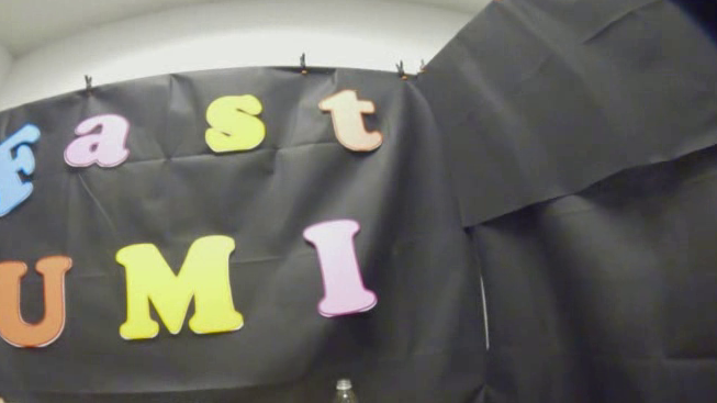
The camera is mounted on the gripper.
- Determine whether point (x=381, y=254) is positioned at a distance of less than 20 inches from the camera. (yes/no)
- No.
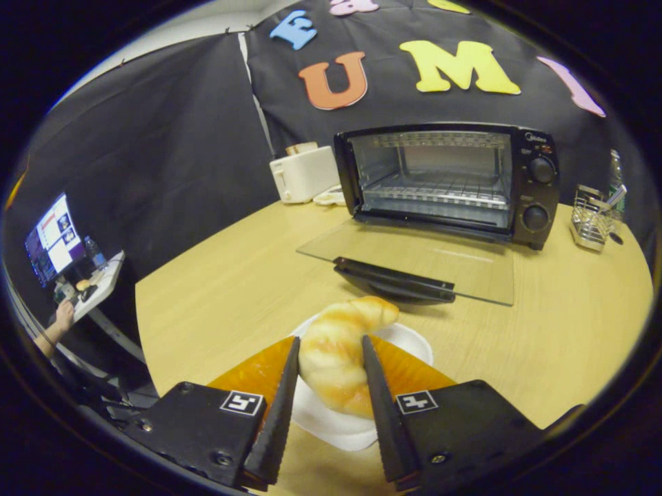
- Determine whether point (x=317, y=177) is positioned at a distance of less than 40 inches from the camera. (yes/no)
- Yes.
